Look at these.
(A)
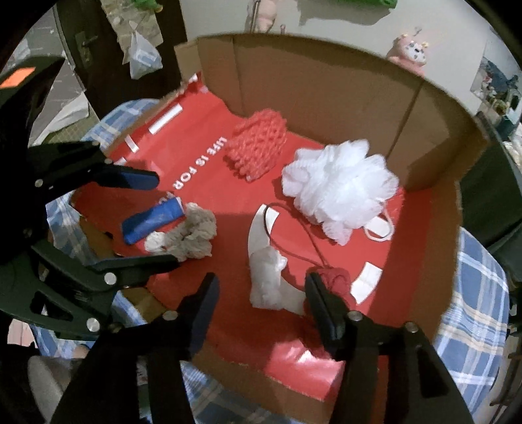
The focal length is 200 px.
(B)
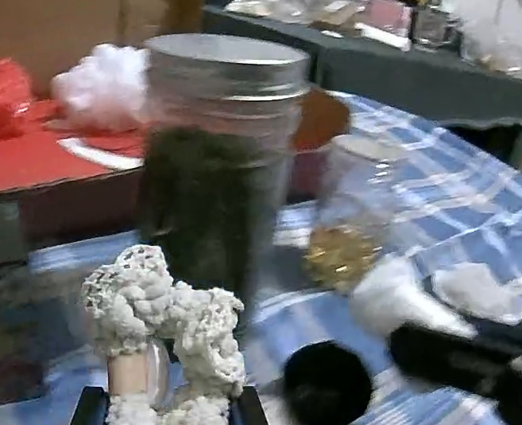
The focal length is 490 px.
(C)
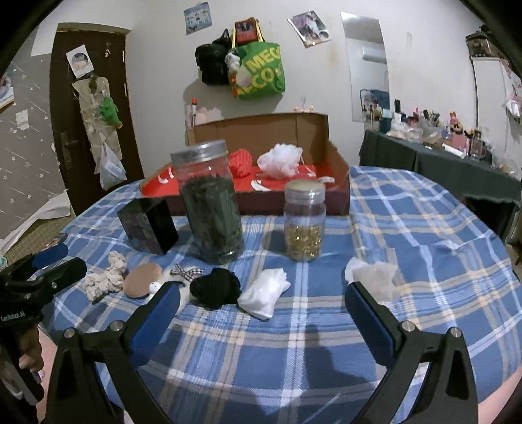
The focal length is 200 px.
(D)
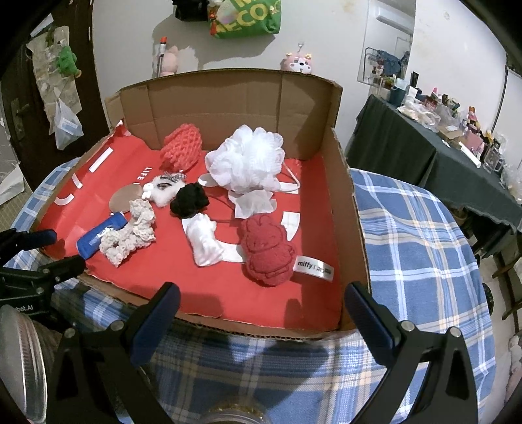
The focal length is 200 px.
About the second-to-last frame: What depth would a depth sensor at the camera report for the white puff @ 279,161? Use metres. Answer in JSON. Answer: {"value_m": 0.385}
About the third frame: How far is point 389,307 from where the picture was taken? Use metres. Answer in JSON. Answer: {"value_m": 0.136}
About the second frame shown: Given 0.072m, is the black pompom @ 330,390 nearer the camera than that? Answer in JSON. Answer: {"value": false}
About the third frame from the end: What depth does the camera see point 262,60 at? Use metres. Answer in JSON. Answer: {"value_m": 0.149}
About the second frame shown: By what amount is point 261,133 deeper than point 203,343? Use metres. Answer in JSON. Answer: {"value_m": 0.059}
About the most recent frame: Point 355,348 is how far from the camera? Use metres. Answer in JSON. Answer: {"value_m": 0.133}
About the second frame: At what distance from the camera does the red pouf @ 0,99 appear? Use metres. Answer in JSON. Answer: {"value_m": 0.336}
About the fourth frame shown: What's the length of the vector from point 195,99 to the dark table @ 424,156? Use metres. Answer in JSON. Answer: {"value_m": 0.667}
